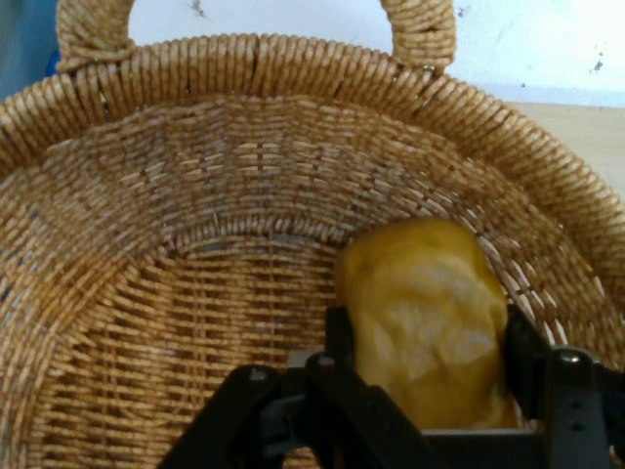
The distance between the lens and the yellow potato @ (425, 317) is 16 cm.
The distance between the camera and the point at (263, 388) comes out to 13 cm.
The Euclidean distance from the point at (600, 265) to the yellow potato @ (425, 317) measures 6 cm.
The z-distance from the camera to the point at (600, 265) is 18 cm.
